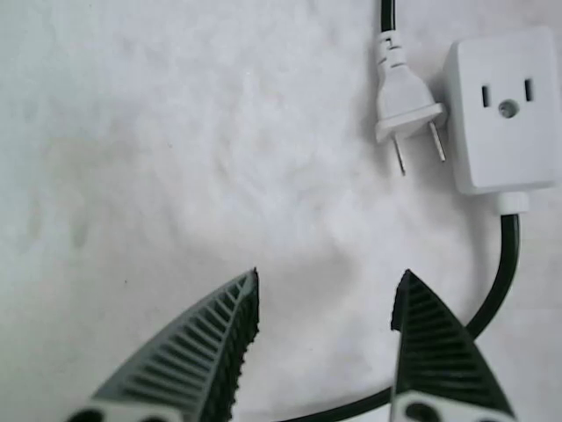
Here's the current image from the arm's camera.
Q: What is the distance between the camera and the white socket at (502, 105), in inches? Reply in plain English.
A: The distance from the camera to the white socket at (502, 105) is 4.4 in.
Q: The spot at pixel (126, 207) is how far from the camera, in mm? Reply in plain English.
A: Along the camera's viewing axis, the spot at pixel (126, 207) is 149 mm out.
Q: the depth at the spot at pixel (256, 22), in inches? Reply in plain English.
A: The camera sees the spot at pixel (256, 22) at a depth of 5.5 in.
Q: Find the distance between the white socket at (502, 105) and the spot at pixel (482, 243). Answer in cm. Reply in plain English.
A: Measured point to point, the white socket at (502, 105) and the spot at pixel (482, 243) are 4.3 cm apart.
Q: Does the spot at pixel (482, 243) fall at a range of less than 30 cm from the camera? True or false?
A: True
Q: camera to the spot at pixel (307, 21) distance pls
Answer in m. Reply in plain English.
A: Looking through the camera, the spot at pixel (307, 21) is about 0.137 m away.
